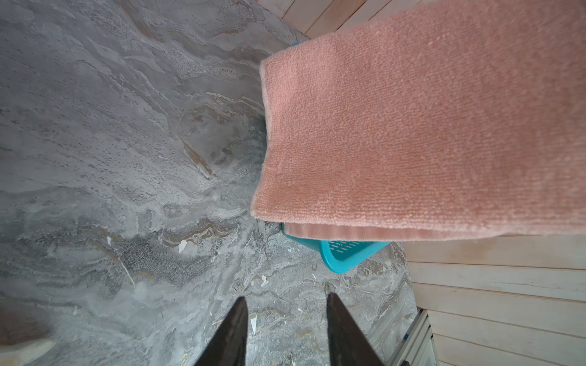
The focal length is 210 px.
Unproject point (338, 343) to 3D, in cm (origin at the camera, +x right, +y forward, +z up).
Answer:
(1.8, 7.1, -5.0)

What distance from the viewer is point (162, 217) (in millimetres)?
216

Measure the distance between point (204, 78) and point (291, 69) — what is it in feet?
0.44

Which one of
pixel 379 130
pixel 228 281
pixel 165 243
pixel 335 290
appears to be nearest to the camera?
pixel 379 130

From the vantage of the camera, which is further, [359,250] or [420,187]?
[359,250]

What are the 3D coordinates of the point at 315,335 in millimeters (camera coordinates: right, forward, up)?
(45, 328, -220)

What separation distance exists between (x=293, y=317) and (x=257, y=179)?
0.657 ft

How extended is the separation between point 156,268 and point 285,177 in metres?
0.15

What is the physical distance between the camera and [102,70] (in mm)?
203

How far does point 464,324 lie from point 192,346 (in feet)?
2.50

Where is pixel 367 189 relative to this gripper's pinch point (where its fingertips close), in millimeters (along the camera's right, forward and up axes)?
(60, 57, 50)

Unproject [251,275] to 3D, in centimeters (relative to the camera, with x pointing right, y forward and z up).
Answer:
(-4.8, 27.1, -10.8)

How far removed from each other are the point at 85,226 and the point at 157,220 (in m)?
0.05

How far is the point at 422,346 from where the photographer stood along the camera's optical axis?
591 mm

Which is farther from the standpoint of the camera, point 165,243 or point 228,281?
point 228,281

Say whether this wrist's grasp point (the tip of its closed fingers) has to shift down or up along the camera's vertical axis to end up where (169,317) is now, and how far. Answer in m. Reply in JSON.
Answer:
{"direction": "down", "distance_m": 0.070}

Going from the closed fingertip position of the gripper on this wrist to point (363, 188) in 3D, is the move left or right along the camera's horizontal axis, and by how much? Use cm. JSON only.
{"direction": "right", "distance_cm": 5.8}

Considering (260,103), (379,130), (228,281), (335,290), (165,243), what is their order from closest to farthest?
(379,130)
(165,243)
(228,281)
(260,103)
(335,290)

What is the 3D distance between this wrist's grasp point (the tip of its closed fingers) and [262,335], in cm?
21.9

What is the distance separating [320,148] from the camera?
0.620 feet

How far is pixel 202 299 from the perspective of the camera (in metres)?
0.23

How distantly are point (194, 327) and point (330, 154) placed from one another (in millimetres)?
219

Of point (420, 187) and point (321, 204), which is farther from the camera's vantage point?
point (321, 204)

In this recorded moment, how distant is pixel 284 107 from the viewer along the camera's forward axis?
21.2cm

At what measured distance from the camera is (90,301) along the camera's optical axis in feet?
0.56

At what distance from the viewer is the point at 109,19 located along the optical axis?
0.705 ft

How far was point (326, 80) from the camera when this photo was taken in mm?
199
